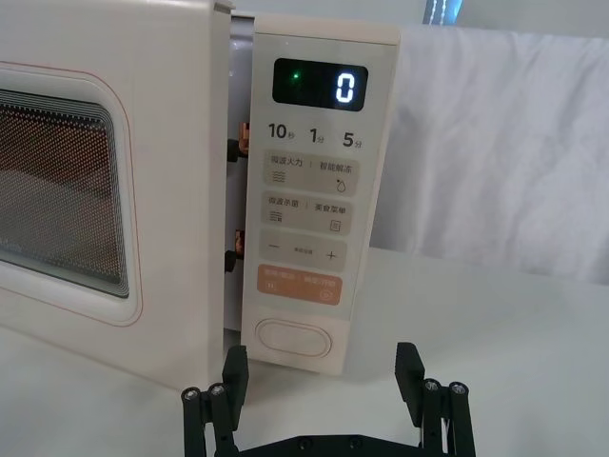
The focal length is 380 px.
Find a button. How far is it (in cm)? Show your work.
Position in the image: (297, 338)
Edge pixels: (256, 330), (330, 345)
Apparent size = sqrt((330 - 256)**2 + (345 - 330)**2) = 76 px
Physical size ~ 5.6 cm
Depth = focal length * physical size / apparent size = 380 * 5.6 / 76 = 28.0 cm
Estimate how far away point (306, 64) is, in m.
0.209
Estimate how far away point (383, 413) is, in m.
0.279
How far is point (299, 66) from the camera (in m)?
0.210
